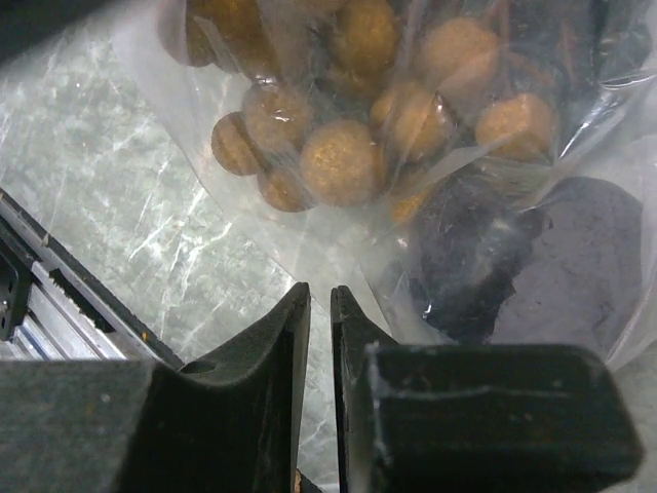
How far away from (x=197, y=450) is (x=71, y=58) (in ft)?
1.159

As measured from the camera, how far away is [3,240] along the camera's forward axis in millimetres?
353

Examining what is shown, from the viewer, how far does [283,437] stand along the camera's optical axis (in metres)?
0.075

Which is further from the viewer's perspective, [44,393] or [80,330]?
[80,330]

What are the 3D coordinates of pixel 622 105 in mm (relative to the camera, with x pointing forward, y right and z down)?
(123, 89, -43)

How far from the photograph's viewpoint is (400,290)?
0.161m

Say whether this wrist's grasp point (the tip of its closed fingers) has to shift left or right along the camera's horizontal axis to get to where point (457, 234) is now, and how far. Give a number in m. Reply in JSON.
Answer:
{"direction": "right", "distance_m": 0.047}

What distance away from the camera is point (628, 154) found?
12.3 cm

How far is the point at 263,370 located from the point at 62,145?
1.059 feet

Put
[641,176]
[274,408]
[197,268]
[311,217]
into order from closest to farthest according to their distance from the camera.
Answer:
[274,408], [641,176], [311,217], [197,268]

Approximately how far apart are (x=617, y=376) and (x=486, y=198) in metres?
0.072

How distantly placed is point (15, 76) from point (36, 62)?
0.037 metres

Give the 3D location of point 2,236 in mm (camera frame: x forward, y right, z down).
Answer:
(355, -297, -6)

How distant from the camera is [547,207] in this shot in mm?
132

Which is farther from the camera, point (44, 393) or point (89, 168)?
point (89, 168)

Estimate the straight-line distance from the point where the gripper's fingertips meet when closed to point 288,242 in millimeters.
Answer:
52

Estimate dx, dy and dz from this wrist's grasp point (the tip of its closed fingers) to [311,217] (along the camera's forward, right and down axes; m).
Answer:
(0.031, -0.008, -0.029)

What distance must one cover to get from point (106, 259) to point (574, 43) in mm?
289

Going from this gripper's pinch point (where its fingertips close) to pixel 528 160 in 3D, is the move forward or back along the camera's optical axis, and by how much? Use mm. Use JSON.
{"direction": "back", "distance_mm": 18}

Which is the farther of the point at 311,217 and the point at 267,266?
the point at 267,266

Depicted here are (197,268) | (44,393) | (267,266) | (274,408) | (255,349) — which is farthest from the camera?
(197,268)

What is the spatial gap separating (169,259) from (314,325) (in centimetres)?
10.8

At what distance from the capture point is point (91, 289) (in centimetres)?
29.5

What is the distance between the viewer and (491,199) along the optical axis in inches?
5.50

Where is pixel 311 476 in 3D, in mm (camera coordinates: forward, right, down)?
(192, -12, 111)

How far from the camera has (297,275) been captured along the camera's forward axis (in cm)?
19.4

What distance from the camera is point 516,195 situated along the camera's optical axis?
13.6 centimetres
